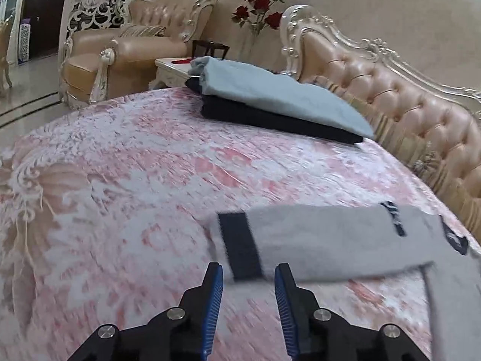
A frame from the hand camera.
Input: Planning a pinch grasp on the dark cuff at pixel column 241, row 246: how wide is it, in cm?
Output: 2.7 centimetres
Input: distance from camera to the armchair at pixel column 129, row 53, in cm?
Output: 92.1 centimetres
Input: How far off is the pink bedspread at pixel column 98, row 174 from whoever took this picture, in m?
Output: 0.203 metres
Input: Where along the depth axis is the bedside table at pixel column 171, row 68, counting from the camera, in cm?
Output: 98.9 centimetres
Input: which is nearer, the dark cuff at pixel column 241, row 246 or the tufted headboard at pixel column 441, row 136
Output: The dark cuff
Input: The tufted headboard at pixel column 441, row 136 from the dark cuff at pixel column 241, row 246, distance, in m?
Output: 1.046 metres
